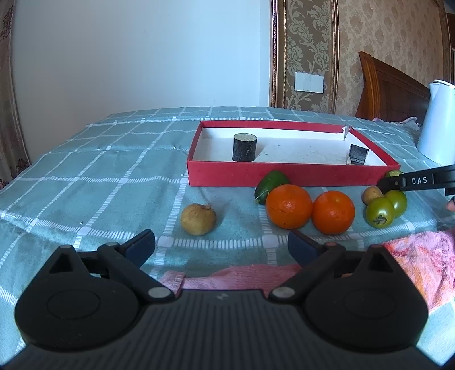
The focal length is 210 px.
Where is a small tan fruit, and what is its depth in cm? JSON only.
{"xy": [198, 219], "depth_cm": 17.6}
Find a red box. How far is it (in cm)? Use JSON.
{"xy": [320, 144], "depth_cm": 38.2}
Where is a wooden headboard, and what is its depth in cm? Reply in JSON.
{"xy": [392, 95], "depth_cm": 97.3}
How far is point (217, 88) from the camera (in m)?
0.882
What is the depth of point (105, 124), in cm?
54.3
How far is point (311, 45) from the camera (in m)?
0.787
